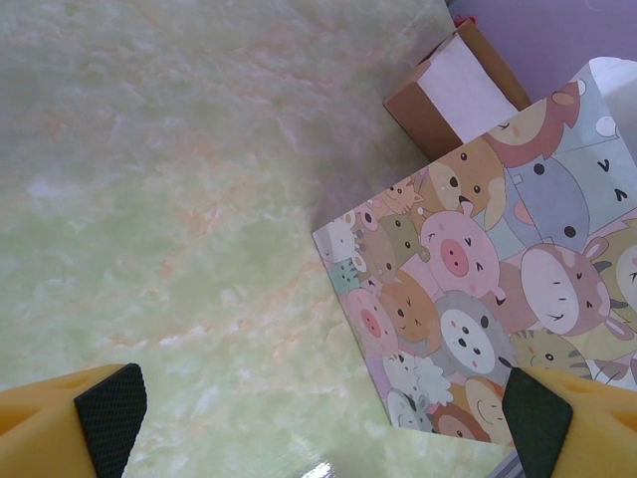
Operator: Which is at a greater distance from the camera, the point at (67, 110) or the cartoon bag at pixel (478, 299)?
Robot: the point at (67, 110)
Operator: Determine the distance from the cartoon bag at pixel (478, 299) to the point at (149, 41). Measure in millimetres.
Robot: approximately 368 millimetres
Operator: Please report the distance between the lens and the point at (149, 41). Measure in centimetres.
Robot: approximately 37 centimetres
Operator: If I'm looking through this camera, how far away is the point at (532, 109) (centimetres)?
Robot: approximately 20 centimetres
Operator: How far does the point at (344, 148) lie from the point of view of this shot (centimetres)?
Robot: approximately 46 centimetres
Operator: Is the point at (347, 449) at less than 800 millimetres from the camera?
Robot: yes
